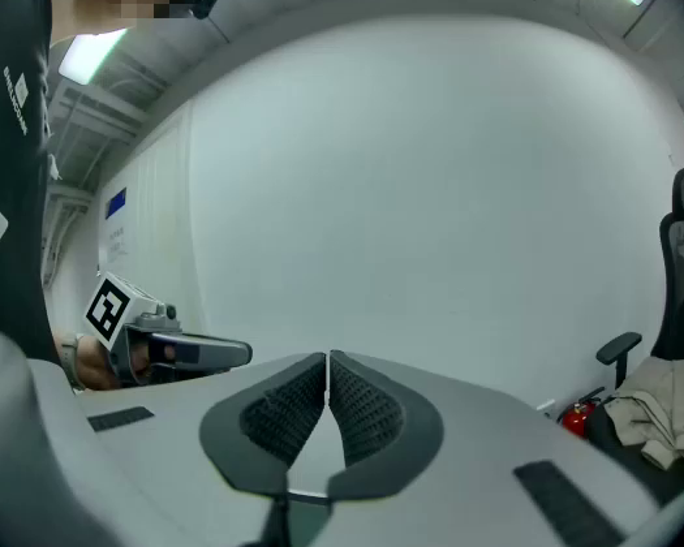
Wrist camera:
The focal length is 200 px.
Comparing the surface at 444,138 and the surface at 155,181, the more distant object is the surface at 155,181.
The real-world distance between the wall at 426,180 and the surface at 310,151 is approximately 39.7 cm.
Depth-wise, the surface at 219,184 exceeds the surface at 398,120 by 14.3 cm.
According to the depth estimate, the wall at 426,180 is 54.9 cm from the camera.
